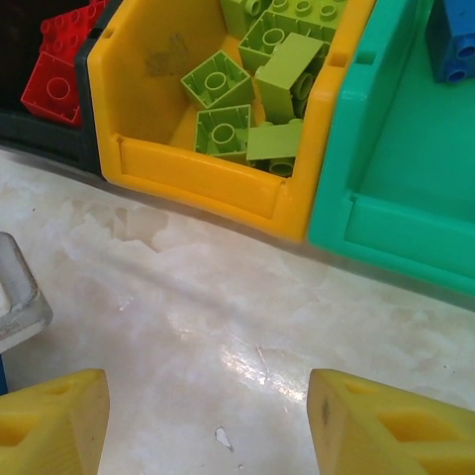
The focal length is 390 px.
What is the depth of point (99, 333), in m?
0.225
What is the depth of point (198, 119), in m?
0.221
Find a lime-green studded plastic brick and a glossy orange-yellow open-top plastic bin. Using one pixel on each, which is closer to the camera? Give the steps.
Lime-green studded plastic brick: at (218, 84), depth: about 23.8 cm
Glossy orange-yellow open-top plastic bin: at (153, 42), depth: about 21.1 cm
Compare the depths: 21.1 < 23.8
Closer to the camera: glossy orange-yellow open-top plastic bin
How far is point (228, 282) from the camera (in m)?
0.212
